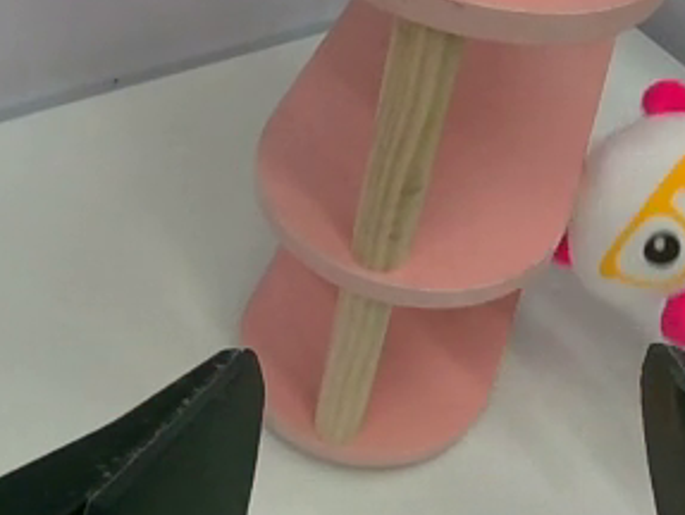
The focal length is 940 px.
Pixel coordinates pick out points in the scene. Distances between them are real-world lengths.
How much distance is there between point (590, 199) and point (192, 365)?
0.293m

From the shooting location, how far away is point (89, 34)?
0.808 meters

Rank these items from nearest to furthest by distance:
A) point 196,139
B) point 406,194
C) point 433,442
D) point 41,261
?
point 406,194 → point 433,442 → point 41,261 → point 196,139

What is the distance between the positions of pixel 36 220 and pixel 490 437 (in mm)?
373

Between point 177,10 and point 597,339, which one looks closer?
point 597,339

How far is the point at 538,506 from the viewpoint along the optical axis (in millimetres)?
607

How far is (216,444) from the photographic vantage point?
0.409 feet

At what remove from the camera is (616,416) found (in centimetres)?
66.2

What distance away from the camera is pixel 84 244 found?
2.342 ft

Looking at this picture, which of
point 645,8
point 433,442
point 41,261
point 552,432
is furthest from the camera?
point 41,261

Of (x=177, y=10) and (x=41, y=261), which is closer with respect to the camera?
(x=41, y=261)

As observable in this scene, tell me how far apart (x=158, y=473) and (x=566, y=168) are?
1.550 ft

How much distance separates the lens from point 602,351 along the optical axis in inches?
27.58

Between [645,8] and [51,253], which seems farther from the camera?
[51,253]

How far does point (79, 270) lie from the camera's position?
69.8 cm

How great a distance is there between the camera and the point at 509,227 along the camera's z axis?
0.504 m

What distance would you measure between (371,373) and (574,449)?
0.183m

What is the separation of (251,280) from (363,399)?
17.5cm

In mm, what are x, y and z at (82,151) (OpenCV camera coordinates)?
(-208, -86, 778)

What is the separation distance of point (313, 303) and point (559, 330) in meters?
0.194

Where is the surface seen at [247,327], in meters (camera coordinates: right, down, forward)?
(-0.063, 0.048, 0.646)

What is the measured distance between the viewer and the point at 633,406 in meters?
0.669

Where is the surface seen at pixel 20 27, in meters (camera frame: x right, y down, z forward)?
(-0.254, -0.183, 0.767)
